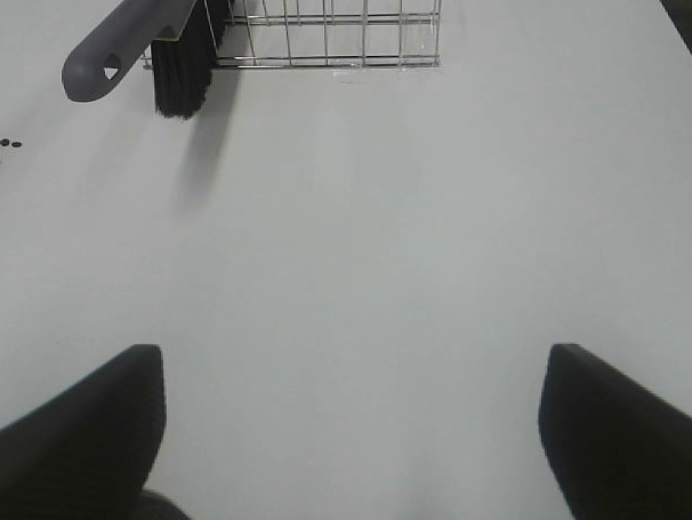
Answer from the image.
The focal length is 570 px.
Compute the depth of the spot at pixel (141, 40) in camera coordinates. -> 40.9 cm
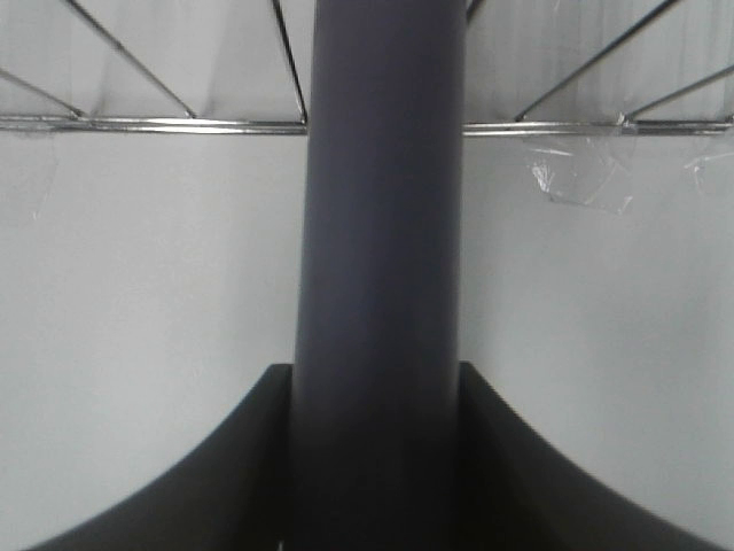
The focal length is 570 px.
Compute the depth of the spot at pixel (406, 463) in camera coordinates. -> 9.1 cm
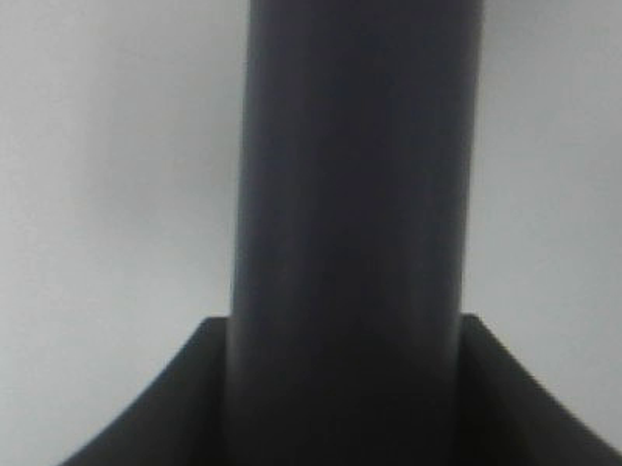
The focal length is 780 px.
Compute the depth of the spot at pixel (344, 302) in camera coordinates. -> 9.3 cm
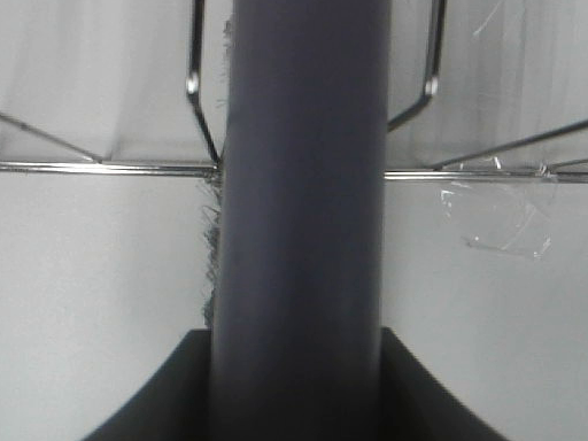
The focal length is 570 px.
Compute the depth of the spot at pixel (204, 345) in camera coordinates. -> 10.7 cm
